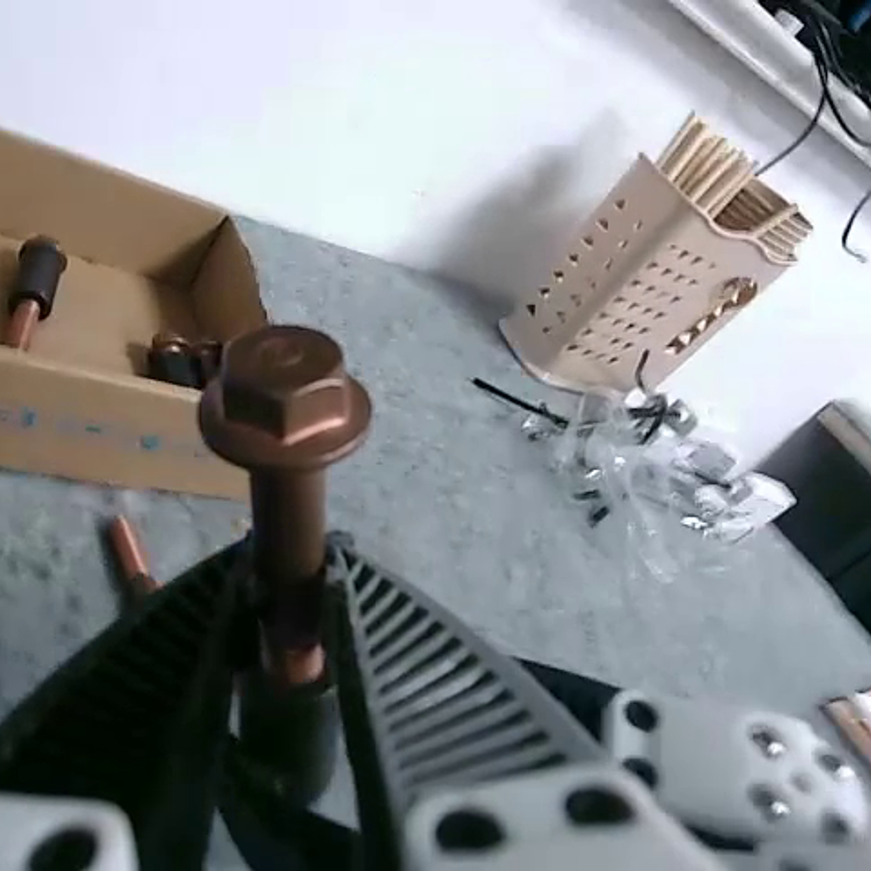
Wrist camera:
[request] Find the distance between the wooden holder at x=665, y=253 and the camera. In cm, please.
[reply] 54.3 cm.
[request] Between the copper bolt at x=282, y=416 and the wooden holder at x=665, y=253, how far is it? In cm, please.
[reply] 52.0 cm.
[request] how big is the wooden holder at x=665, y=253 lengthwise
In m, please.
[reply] 0.207 m.
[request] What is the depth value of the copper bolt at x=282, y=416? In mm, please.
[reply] 93 mm.
